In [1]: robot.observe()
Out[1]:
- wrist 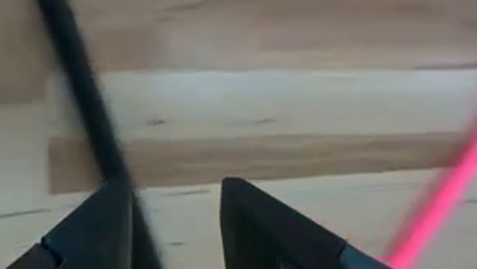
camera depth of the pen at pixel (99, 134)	17.9 cm.
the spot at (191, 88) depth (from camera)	19.4 cm.
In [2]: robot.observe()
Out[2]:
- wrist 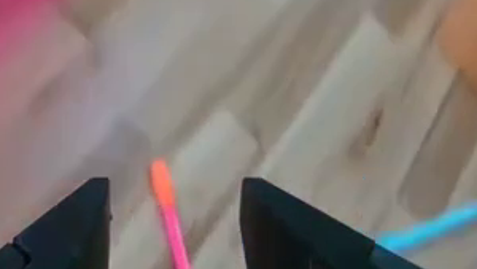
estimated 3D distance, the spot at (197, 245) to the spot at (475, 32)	25.4 cm.
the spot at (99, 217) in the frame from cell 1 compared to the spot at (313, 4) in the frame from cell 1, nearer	The spot at (99, 217) in the frame from cell 1.
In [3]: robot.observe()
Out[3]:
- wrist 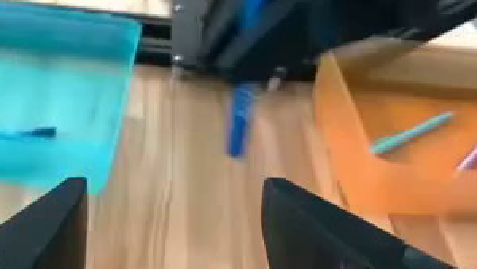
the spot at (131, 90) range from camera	53.5 cm.
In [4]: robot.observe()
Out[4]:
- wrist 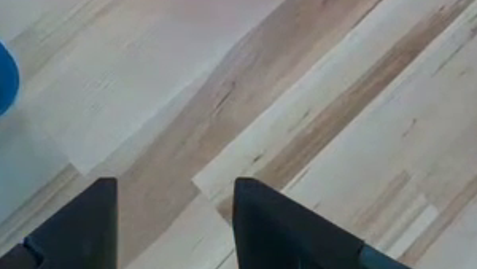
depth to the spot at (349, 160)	35.8 cm.
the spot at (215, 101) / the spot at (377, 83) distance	11.4 cm.
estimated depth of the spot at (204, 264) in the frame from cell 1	21.2 cm.
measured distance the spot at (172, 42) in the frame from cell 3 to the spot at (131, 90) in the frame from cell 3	7.8 cm.
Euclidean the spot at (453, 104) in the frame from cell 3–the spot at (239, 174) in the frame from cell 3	28.1 cm.
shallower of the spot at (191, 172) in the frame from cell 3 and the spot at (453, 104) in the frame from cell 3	The spot at (191, 172) in the frame from cell 3.
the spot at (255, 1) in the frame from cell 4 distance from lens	33.7 cm.
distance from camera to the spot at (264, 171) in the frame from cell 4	33.6 cm.
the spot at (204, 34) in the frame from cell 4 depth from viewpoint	32.5 cm.
